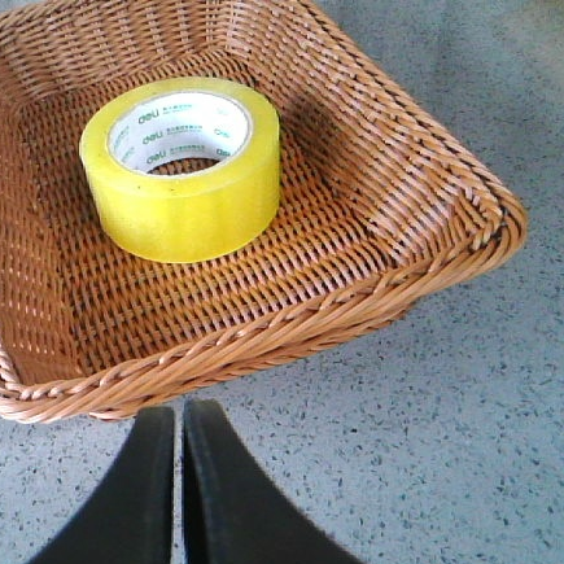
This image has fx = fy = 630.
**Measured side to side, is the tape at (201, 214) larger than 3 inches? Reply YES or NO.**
YES

